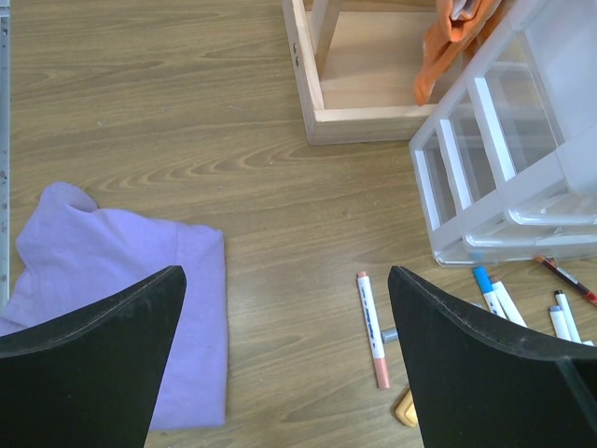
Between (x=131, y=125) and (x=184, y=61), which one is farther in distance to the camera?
(x=184, y=61)

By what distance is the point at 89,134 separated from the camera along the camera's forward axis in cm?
42.7

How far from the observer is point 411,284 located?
0.12 m

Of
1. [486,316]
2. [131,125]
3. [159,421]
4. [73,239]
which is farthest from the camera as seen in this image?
[131,125]

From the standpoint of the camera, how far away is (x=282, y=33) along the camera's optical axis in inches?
20.36

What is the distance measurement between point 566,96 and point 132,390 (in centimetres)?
31.5

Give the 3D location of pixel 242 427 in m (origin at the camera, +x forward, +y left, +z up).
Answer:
(0.349, 0.057, -0.191)

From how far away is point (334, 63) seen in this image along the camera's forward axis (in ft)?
1.65

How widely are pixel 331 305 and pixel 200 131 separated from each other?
26.2cm

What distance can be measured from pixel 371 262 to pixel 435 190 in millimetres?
120

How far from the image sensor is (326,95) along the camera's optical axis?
0.48 meters

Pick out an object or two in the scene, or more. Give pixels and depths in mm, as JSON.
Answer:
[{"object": "table", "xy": [284, 359], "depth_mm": 374}, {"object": "pink-ended white pen", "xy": [373, 329], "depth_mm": 388}, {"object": "purple cloth", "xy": [112, 280], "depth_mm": 343}]

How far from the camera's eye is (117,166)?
1.372 ft

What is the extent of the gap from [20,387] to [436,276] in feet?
1.37

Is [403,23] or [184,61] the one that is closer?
[184,61]

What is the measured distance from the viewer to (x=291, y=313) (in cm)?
39.1

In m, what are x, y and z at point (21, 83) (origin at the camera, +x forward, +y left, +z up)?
(0.437, 0.337, 0.175)

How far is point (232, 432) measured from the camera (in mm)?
346
